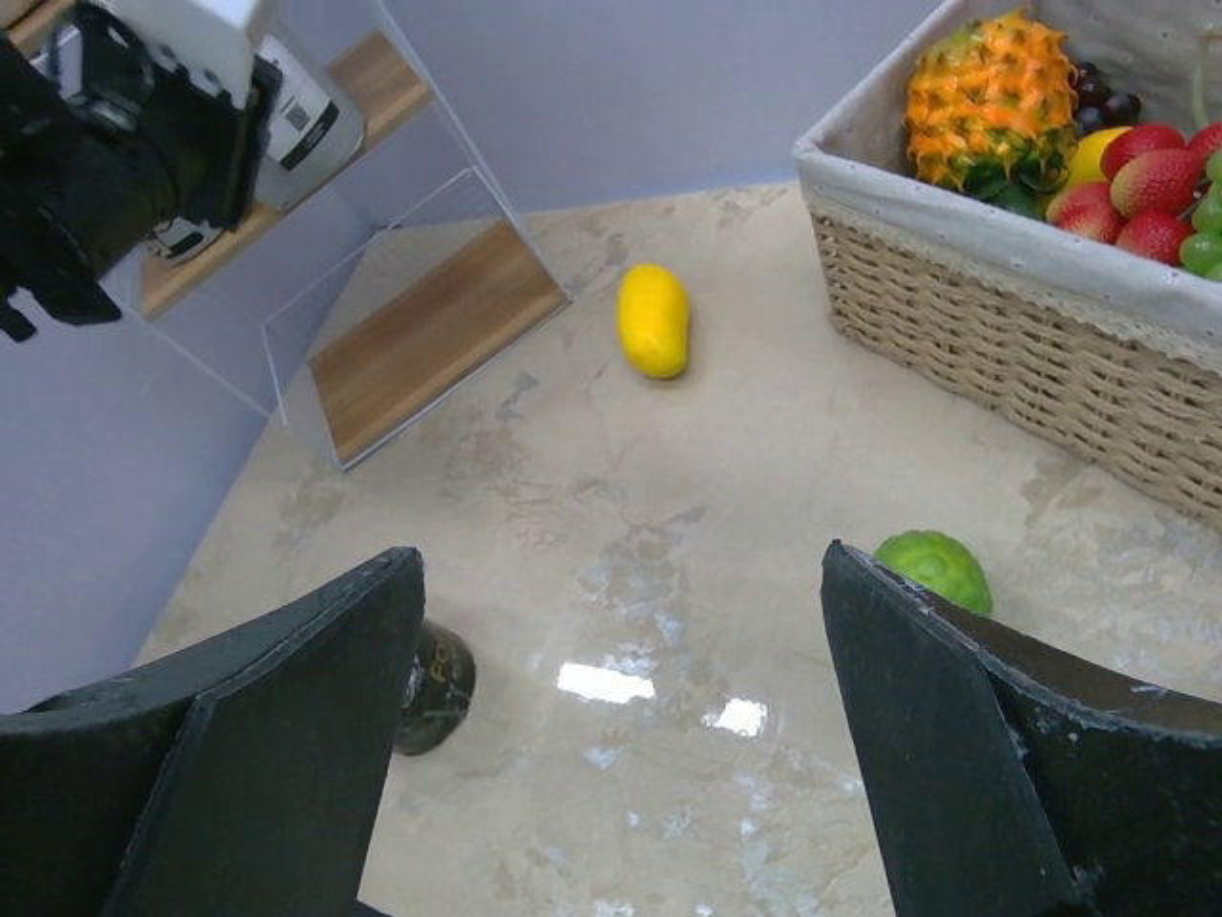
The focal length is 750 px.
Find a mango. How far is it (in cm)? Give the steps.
Position in the image: (655, 314)
Edges: (619, 321), (688, 321)
Apparent span = 688 − 619 = 69 px
True span ≈ 6.0 cm
Distance from the camera = focal length × true span ÷ apparent span = 750 × 6.0 ÷ 69 = 65.2 cm
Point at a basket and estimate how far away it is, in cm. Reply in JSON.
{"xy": [1079, 339], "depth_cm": 41.2}
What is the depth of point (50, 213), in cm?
29.7
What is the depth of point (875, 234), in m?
0.475
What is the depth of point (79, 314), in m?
0.337
